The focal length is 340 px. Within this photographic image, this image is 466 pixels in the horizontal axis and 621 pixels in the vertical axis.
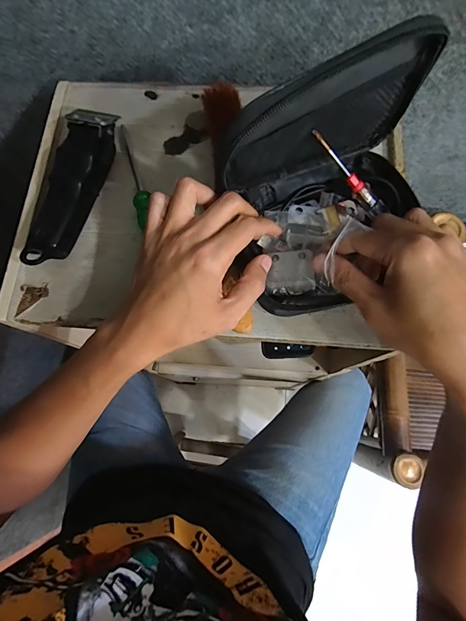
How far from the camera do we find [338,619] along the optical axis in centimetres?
75.5

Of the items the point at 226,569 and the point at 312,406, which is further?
the point at 312,406

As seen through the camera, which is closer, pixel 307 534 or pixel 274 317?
pixel 274 317

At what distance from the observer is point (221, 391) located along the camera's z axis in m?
1.203

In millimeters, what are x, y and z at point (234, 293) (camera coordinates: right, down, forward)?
(2, -15, 281)

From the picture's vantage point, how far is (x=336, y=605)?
769 mm

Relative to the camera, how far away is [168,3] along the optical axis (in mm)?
358

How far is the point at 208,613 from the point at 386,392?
0.598 meters

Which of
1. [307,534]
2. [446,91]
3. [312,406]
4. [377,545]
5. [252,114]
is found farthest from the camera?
[377,545]

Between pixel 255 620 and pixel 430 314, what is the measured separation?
1.057ft

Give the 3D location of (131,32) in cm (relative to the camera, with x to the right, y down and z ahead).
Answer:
(-11.6, -31.8, 38.5)

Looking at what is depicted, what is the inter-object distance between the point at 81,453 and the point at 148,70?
0.618 metres

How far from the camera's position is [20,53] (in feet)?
1.354

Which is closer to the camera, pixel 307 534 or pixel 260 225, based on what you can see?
pixel 260 225

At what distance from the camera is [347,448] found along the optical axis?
632 millimetres

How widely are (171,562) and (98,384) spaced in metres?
0.207

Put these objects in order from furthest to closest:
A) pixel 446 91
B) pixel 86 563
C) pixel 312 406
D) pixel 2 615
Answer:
1. pixel 312 406
2. pixel 446 91
3. pixel 86 563
4. pixel 2 615

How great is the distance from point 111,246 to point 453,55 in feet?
1.475

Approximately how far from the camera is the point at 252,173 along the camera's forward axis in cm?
29.7

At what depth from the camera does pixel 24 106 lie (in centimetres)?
49.6

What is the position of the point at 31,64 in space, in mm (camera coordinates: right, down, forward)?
(-256, -313, 429)

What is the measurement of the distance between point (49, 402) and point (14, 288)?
5.12 inches

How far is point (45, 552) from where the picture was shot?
0.313 metres
